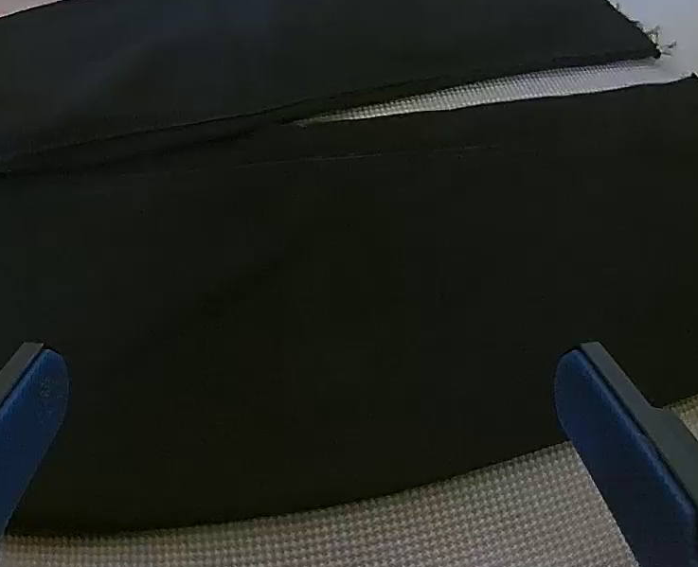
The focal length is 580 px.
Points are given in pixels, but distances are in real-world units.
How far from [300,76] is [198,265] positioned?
13.8cm

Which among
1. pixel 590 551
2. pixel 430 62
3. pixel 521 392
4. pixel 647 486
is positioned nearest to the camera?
pixel 647 486

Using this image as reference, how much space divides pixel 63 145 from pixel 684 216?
1.102 ft

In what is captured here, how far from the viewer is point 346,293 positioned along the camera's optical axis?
0.815ft

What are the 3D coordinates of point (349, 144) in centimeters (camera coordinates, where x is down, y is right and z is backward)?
(-7.1, 0.0, -29.4)

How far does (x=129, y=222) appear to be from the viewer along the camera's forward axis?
26.7cm

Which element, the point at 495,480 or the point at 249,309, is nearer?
the point at 495,480

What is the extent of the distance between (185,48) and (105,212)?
13.5 cm

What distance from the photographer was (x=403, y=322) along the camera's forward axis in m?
0.24

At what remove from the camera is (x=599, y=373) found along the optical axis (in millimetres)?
100

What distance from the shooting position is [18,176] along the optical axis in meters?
0.28

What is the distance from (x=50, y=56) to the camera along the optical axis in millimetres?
340

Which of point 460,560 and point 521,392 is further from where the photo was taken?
point 521,392

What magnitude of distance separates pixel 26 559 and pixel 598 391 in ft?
0.68

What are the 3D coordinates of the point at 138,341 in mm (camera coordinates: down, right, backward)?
(26, -88, -235)

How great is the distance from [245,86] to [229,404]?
188 millimetres

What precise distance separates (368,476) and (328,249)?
10.3cm

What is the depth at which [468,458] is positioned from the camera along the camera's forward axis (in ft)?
0.69

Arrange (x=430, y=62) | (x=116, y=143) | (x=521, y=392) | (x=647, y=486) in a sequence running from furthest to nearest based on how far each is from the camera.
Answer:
(x=430, y=62)
(x=116, y=143)
(x=521, y=392)
(x=647, y=486)

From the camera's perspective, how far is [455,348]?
0.23 meters

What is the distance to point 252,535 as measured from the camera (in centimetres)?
19.7

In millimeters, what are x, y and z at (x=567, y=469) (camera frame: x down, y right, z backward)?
(74, 83, -207)

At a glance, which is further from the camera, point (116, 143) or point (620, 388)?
point (116, 143)
